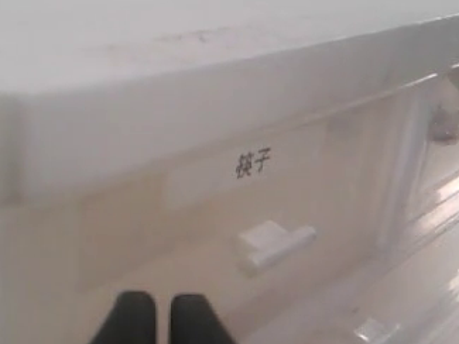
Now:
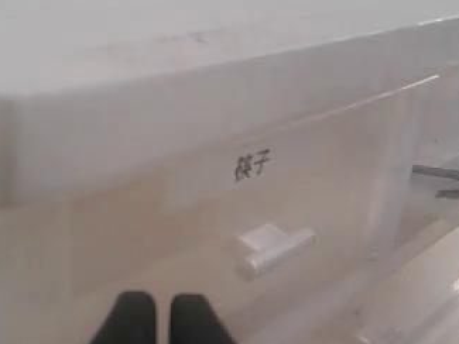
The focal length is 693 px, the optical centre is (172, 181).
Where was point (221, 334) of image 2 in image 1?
on the gripper
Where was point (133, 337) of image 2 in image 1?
on the gripper
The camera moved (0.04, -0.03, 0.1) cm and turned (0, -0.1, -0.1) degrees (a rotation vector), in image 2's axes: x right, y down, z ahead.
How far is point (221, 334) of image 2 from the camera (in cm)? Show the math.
Same point in image 1: it moves with the camera, so can't triangulate
Estimated depth ≈ 10.0 cm
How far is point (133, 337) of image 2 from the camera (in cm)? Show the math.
Same point in image 1: it moves with the camera, so can't triangulate
Estimated depth ≈ 9.7 cm
